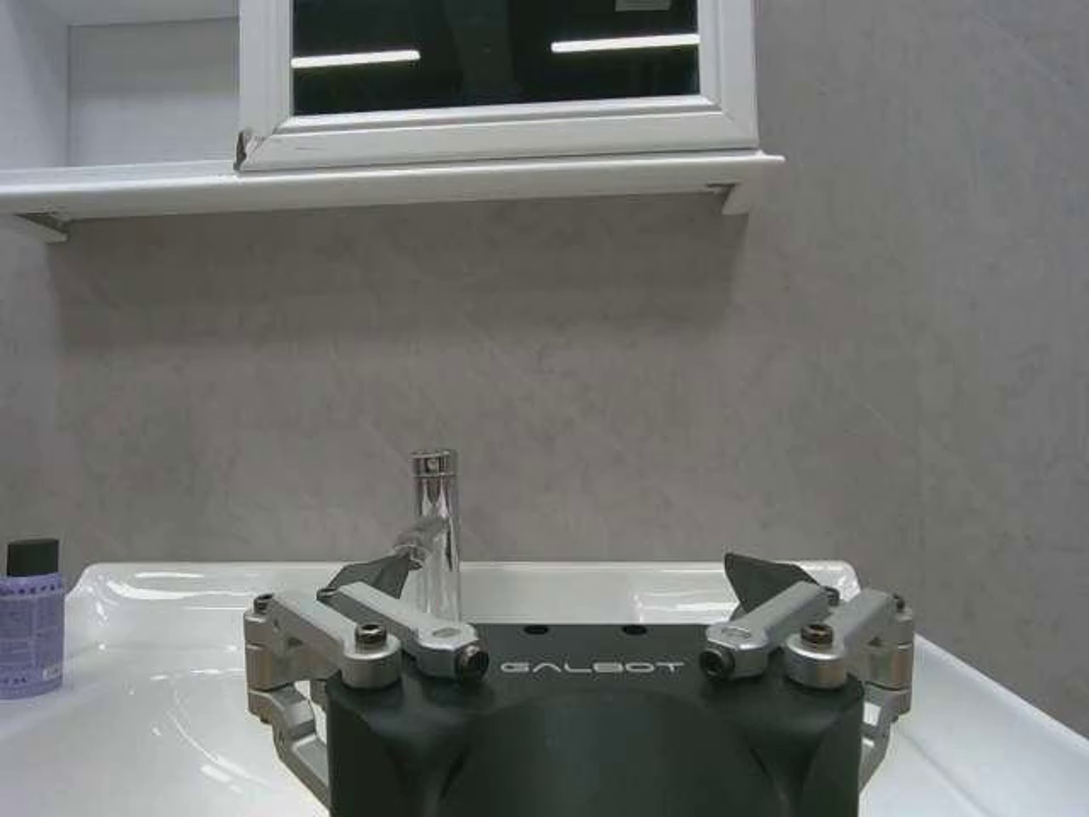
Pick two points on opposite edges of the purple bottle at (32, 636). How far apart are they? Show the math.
True size ≈ 12.2 cm
Edge pixels: (32, 540), (32, 695)
Size in the image = 695 - 540 = 155 px
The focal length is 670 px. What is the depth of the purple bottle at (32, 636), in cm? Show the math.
Depth = focal length * true size / size in the image = 670 * 12.2 / 155 = 52.7 cm
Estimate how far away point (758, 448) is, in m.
0.685
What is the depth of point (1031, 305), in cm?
66.9
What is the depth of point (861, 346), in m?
0.680
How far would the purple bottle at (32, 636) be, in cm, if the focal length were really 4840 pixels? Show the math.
Depth = focal length * true size / size in the image = 4840 * 12.2 / 155 = 381.0 cm
